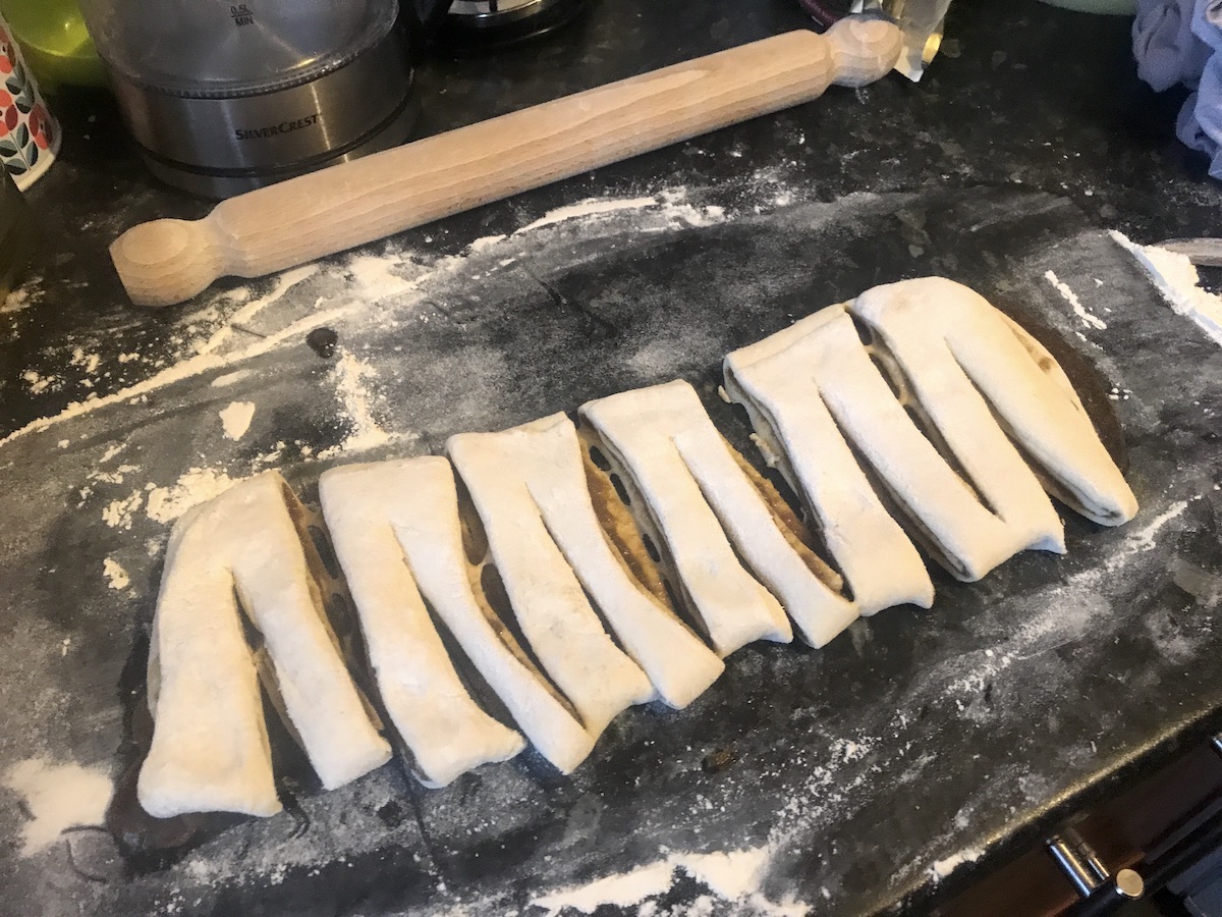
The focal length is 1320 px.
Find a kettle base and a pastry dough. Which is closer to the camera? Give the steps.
Kettle base: pixel (273, 122), depth ≈ 64.4 cm
Pastry dough: pixel (225, 665), depth ≈ 53.1 cm
Depths: 53.1 < 64.4
Closer: pastry dough
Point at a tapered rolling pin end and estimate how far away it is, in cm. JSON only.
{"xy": [166, 261], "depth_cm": 62.8}
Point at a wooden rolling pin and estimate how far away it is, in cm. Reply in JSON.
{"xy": [495, 163], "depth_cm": 67.1}
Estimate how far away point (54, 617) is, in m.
0.565
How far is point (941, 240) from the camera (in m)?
0.694
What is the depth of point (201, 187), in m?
0.682
